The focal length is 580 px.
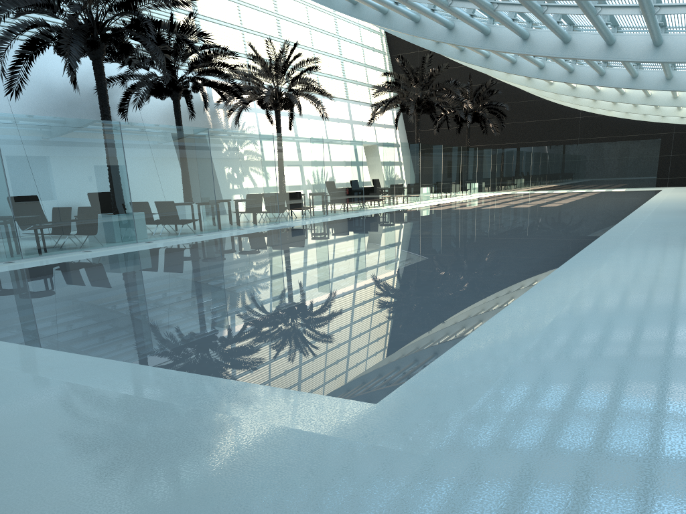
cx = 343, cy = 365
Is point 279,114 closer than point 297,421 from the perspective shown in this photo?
No

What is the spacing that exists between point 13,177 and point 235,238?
4875 millimetres

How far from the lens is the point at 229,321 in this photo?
571 centimetres

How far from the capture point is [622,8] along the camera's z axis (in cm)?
1038

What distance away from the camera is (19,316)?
6.38 m

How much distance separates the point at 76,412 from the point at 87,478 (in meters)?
0.92

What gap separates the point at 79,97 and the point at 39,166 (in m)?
9.82

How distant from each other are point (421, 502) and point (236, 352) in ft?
8.82

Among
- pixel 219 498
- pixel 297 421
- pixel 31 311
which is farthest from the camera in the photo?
pixel 31 311

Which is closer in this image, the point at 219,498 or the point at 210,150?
the point at 219,498

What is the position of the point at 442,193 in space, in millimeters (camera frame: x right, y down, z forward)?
(5098, -8849, 29931)

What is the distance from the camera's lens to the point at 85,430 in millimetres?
3156

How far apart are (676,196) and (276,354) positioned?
81.8 feet

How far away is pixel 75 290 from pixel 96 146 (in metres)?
6.08

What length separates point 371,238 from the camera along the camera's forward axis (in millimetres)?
12932

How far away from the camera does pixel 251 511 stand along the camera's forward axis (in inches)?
90.9

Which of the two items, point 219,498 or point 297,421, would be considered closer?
point 219,498

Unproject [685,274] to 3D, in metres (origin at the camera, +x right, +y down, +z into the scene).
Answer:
(4.03, -1.07, 6.87)

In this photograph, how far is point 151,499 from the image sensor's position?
243cm

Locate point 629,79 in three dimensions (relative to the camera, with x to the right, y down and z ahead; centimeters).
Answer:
(888, -886, 1811)

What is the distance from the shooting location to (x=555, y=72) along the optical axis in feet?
62.5

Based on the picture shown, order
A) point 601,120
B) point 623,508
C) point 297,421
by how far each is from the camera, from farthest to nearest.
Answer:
point 601,120 → point 297,421 → point 623,508

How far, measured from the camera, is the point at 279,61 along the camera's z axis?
77.4ft
